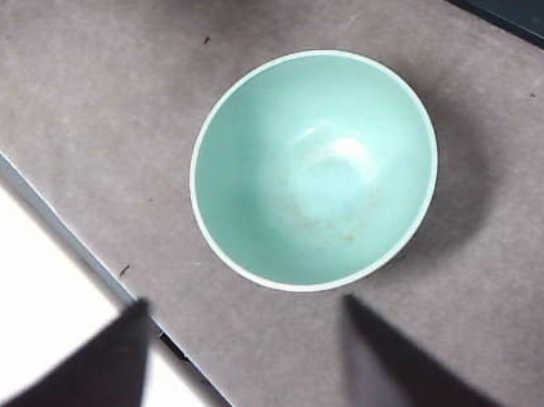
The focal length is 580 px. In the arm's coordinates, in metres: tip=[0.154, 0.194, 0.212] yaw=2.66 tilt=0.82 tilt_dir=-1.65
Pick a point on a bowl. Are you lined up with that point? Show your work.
Bowl: pixel (313, 171)
Going straight down, the gripper lands at: (390, 367)
Gap right in the picture ≈ -0.033 m
Gap up in the picture ≈ 0.106 m
Picture right, in the arm's axes = (cos(yaw), sin(yaw)) = (cos(2.66), sin(2.66)) = (-0.886, 0.463)
Picture up, in the arm's axes = (-sin(yaw), cos(yaw)) = (-0.463, -0.886)
Move = gap right * picture right + gap up * picture up = -0.033 * (-0.886, 0.463) + 0.106 * (-0.463, -0.886) = (-0.020, -0.109) m
Goal = tip + move = (0.154, 0.194) + (-0.020, -0.109) = (0.134, 0.085) m
Length of the move = sqrt((-0.020)^2 + (-0.109)^2) = 0.111 m
Lined up (within 0.02 m)? 0.111 >= 0.02, so no
